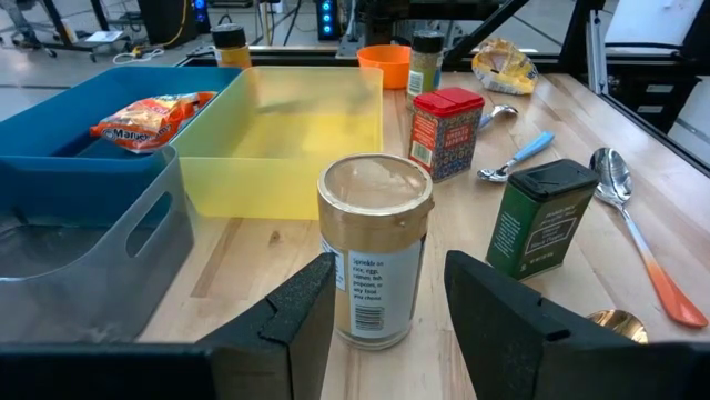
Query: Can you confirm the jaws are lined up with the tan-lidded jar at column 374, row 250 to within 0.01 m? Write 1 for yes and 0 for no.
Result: 0
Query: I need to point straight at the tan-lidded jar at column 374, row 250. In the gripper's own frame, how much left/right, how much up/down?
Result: left by 3 mm and down by 25 mm
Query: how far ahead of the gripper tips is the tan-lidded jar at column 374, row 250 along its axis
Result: roughly 60 mm
